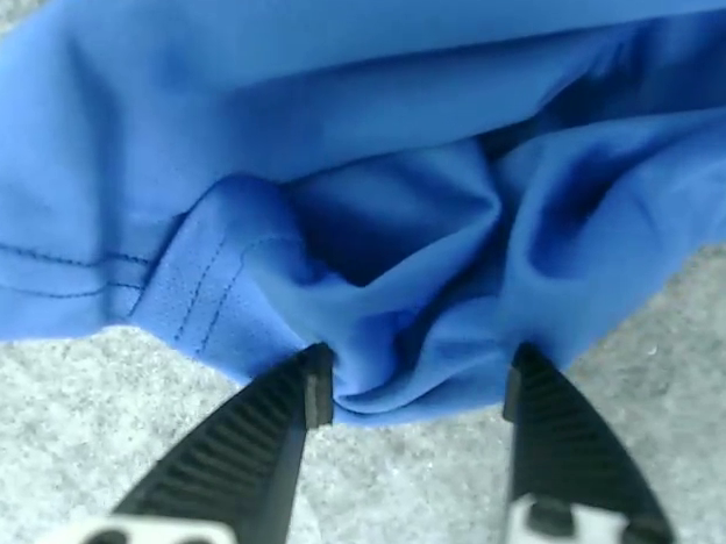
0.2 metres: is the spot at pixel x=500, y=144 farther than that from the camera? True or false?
false

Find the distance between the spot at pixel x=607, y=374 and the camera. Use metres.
The distance from the camera to the spot at pixel x=607, y=374 is 0.15 metres.

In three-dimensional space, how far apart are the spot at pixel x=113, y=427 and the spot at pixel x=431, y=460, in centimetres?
The real-world distance between the spot at pixel x=113, y=427 and the spot at pixel x=431, y=460 is approximately 10 centimetres.

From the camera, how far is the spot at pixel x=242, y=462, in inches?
The spot at pixel x=242, y=462 appears at a camera distance of 4 inches.

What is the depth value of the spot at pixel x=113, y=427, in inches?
The spot at pixel x=113, y=427 sits 6 inches from the camera.

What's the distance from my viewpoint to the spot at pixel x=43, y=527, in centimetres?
The spot at pixel x=43, y=527 appears at a camera distance of 17 centimetres.

